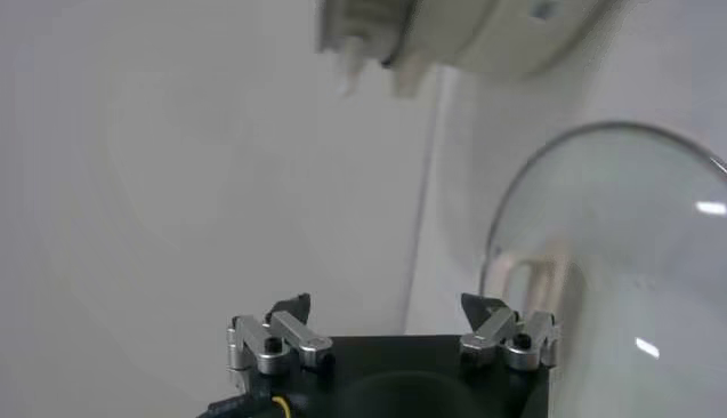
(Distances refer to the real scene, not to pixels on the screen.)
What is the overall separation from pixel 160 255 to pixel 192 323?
13.5cm

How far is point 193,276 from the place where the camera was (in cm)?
65.8

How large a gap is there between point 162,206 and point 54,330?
286 millimetres

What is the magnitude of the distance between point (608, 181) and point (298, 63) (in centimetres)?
51.5

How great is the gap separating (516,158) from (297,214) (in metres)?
0.396

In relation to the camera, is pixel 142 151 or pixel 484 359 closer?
pixel 484 359

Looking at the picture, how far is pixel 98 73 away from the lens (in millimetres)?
592

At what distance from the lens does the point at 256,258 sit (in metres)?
0.669

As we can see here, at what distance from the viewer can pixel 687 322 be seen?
8.12 inches

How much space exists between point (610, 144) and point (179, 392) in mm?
767

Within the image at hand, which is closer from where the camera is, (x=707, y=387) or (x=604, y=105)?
(x=707, y=387)

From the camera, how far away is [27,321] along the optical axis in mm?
630

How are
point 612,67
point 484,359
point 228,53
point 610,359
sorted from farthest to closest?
point 228,53
point 612,67
point 610,359
point 484,359

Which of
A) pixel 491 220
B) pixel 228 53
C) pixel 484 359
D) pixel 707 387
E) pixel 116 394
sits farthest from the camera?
pixel 116 394

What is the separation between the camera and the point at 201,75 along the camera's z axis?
0.613 metres

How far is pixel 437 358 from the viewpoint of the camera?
160 millimetres

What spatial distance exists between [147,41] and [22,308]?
49.0 centimetres

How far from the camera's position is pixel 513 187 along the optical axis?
0.393 meters

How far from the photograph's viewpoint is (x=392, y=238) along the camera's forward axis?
2.292 ft

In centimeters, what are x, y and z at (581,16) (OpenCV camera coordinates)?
(16.8, -14.8, 28.5)

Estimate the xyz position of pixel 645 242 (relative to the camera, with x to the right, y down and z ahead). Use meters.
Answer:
(0.180, 0.022, 0.236)

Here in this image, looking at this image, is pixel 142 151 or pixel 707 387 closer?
pixel 707 387

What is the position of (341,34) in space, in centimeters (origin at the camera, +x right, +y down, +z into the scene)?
(-1.8, -14.6, 31.6)
